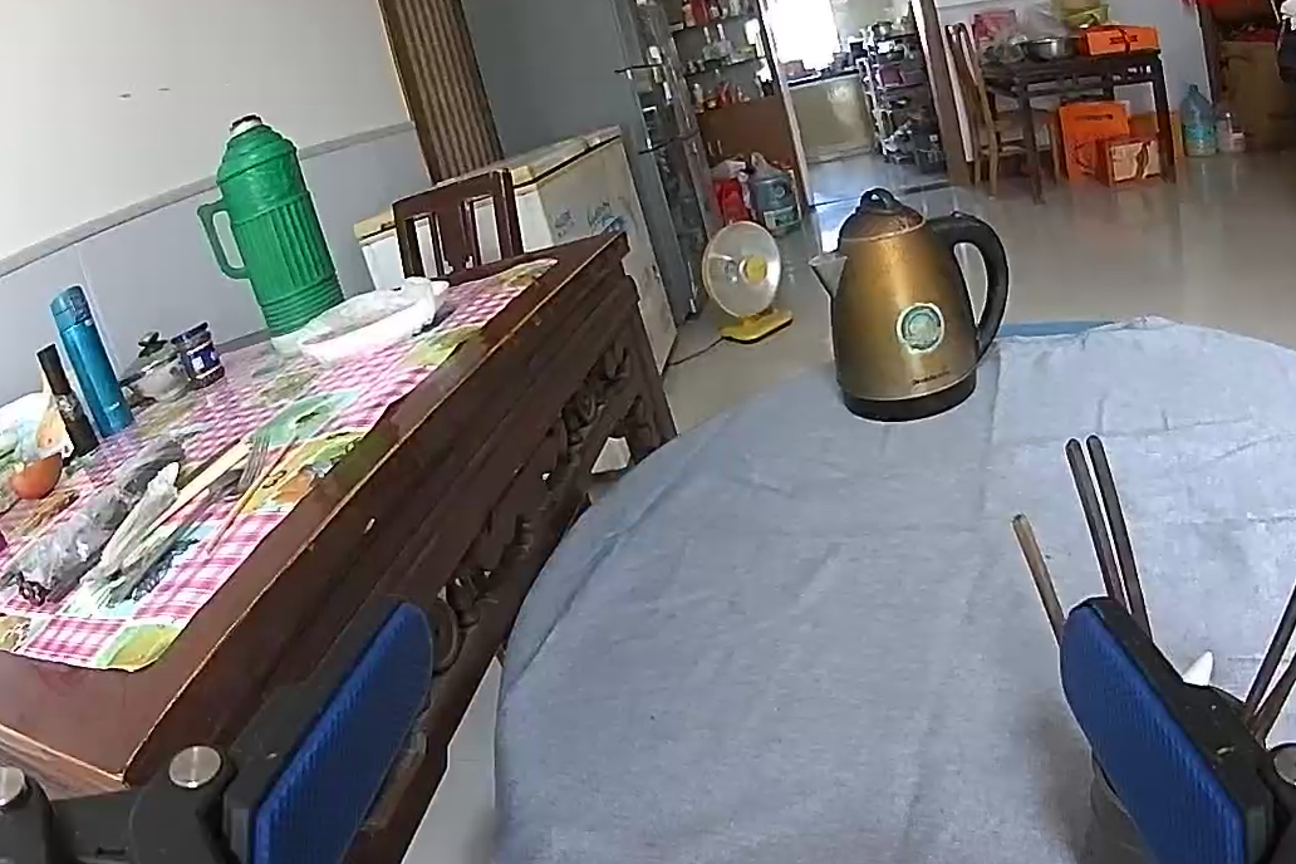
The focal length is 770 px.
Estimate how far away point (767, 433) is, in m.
0.845
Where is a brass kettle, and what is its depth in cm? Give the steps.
Pixel: (904, 335)
Opposite edges: (869, 417), (927, 220)
Apparent size = sqrt((927 - 869)^2 + (417 - 220)^2) = 205 px
Real size: about 21.6 cm
Depth = focal length * real size / apparent size = 770 * 21.6 / 205 = 81.1 cm
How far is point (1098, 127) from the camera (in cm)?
385.9
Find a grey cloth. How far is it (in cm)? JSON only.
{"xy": [786, 727], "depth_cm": 46.4}
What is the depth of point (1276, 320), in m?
1.985
